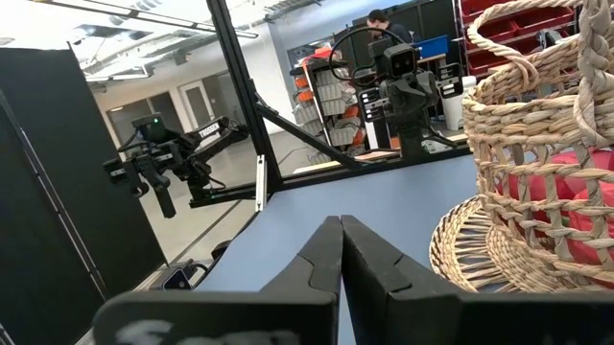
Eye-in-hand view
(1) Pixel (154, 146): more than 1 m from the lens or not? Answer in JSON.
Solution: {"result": false}
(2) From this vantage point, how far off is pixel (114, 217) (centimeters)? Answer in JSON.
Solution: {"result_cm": 231.1}
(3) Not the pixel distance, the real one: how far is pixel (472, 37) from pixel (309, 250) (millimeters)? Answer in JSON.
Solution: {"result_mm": 391}
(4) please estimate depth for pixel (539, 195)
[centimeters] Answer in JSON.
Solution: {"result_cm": 21.6}
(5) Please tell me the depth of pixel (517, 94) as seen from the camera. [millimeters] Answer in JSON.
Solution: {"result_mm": 338}
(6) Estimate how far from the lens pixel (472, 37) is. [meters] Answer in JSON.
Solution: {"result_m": 0.365}
